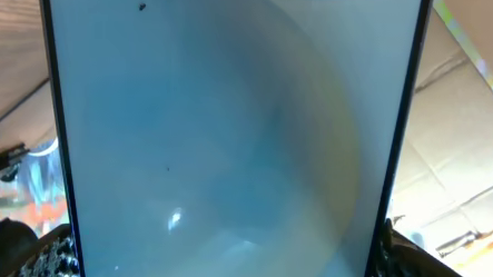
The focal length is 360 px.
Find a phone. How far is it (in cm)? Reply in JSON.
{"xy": [235, 23], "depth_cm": 7.1}
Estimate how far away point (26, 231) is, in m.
0.510
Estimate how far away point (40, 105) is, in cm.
52.4
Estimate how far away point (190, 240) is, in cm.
8.7
